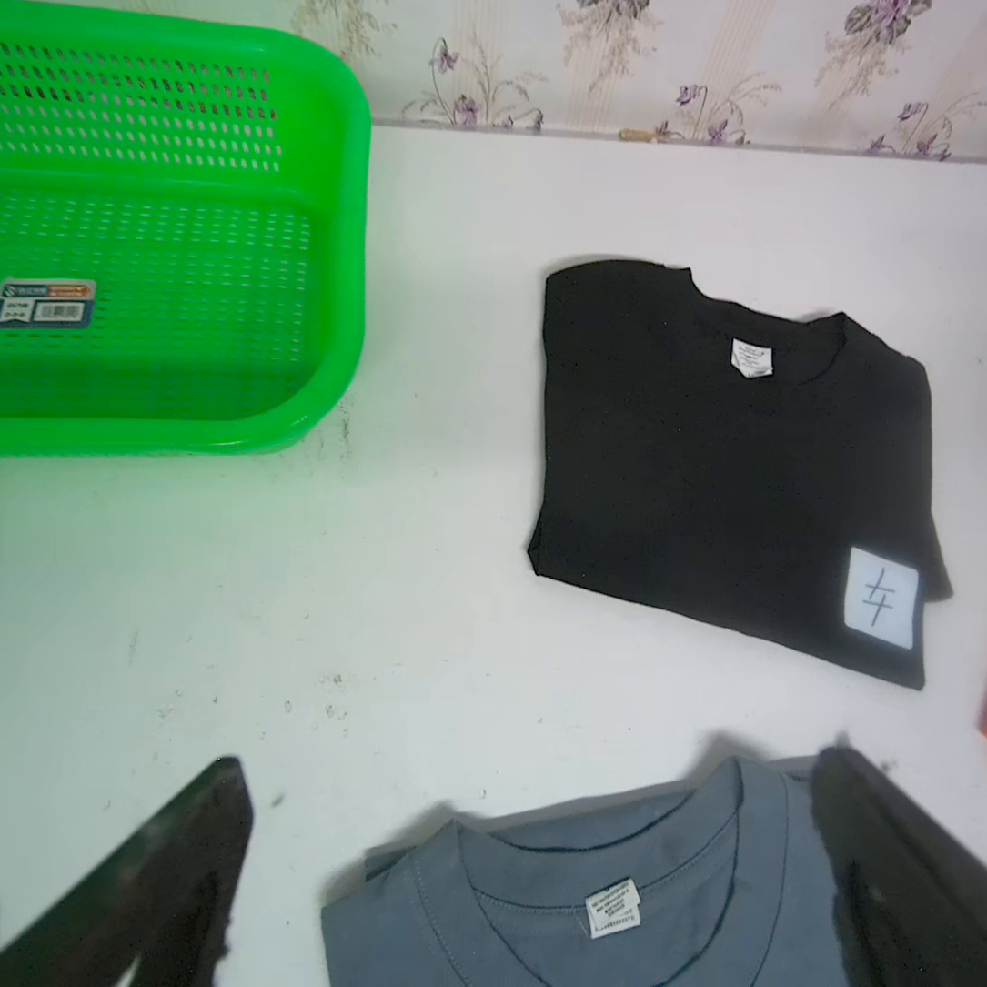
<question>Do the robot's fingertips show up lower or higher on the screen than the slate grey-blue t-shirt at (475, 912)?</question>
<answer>higher</answer>
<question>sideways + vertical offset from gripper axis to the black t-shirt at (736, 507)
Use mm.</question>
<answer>right 130 millimetres; down 137 millimetres</answer>
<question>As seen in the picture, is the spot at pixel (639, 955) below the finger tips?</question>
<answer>yes</answer>
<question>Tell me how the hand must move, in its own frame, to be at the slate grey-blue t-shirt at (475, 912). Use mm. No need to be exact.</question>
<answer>left 32 millimetres; down 238 millimetres; forward 103 millimetres</answer>
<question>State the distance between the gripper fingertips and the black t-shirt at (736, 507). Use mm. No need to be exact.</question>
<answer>338 millimetres</answer>
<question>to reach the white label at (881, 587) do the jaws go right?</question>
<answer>yes</answer>
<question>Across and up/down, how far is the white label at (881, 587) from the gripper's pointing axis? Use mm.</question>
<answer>right 226 millimetres; down 180 millimetres</answer>
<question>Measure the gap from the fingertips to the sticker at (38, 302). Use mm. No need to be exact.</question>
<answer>449 millimetres</answer>
